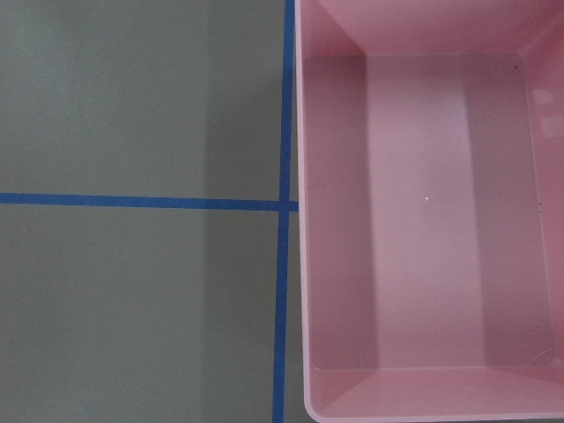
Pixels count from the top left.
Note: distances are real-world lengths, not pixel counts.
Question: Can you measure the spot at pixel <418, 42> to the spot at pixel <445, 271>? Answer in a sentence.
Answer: I'd say 0.218 meters.

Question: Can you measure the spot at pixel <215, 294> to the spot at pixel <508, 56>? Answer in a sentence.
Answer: I'd say 0.369 meters.

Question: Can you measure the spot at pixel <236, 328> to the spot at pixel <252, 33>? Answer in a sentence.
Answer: I'd say 0.289 meters.

